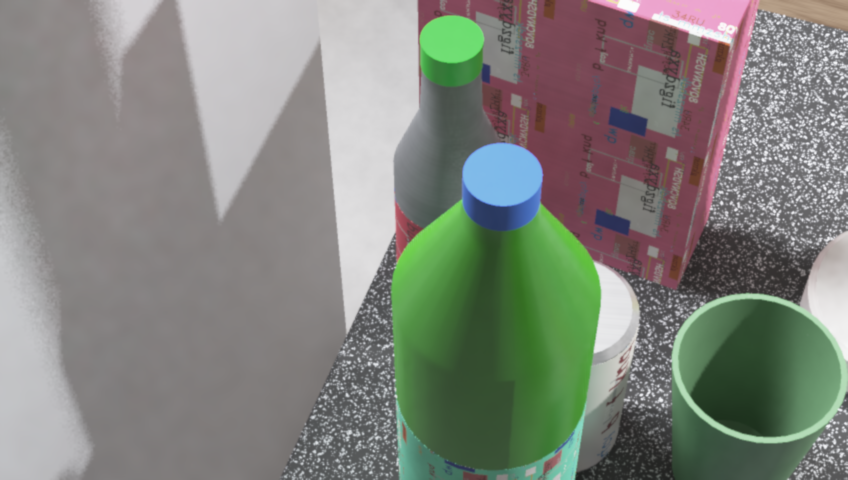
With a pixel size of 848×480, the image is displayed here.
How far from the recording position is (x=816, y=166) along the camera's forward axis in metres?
0.984

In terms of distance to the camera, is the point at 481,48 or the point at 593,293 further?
the point at 481,48

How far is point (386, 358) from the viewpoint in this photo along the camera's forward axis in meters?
0.904

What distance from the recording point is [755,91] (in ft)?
3.349

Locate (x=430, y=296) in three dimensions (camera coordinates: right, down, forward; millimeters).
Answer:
(3, 23, 624)

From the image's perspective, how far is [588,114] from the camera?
84.1cm

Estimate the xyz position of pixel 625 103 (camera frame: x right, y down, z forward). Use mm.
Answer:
(106, -72, 821)

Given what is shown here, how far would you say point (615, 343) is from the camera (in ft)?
2.511

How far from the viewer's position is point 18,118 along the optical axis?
82.3 centimetres

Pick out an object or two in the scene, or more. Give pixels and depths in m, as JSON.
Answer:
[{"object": "cup", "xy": [751, 388], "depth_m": 0.849}]

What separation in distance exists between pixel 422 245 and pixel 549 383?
3.03 inches

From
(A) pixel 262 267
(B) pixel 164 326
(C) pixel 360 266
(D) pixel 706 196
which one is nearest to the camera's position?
(D) pixel 706 196

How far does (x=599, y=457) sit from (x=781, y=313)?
13.1 centimetres

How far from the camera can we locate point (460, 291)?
2.009 feet

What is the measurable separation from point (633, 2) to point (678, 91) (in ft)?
0.180

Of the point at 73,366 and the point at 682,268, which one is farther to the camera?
the point at 73,366

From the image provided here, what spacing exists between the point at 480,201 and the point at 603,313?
0.697 ft

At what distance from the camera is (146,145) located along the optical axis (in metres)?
0.996
